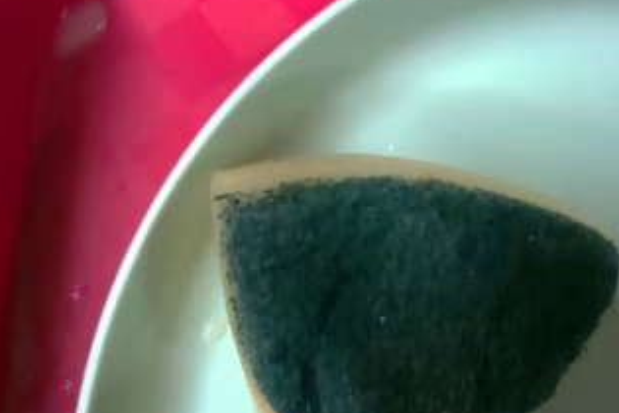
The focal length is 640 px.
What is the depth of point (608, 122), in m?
0.114
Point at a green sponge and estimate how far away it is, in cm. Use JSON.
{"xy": [431, 331], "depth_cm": 8.2}
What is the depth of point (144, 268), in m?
0.094
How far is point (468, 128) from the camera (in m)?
0.109
